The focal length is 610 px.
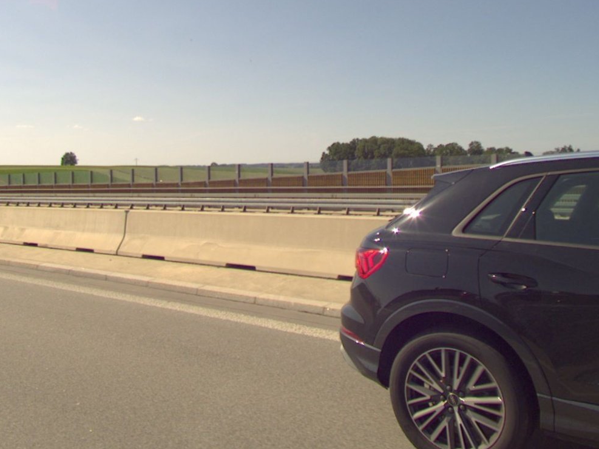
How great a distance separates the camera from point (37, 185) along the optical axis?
39099 millimetres

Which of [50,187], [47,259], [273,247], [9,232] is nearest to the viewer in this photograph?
[273,247]

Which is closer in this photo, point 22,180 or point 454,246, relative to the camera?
point 454,246

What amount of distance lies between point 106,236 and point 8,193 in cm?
3456

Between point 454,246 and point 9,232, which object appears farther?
point 9,232

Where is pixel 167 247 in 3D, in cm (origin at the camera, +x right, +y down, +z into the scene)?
(-224, 37, 1010)

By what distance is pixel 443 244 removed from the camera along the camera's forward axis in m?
3.97

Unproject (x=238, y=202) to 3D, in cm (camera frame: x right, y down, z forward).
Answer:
(-272, -96, 2669)

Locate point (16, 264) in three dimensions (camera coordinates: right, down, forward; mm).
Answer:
(-5206, 734, 10771)

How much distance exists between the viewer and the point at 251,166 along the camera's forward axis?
483 cm

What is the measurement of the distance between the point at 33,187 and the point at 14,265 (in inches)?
1249

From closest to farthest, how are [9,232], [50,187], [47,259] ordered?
[47,259]
[9,232]
[50,187]

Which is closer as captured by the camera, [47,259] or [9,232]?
[47,259]

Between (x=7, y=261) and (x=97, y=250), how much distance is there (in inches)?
71.0

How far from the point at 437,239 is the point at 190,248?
646cm

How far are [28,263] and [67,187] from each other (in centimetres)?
2807

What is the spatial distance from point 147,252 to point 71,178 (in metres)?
29.0

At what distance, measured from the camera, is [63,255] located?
11138mm

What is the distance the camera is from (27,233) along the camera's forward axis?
12.8 m

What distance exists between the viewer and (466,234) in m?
4.02

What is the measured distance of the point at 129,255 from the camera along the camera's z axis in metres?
10.5

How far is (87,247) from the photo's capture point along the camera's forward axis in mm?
11293

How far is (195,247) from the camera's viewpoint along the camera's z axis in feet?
32.1
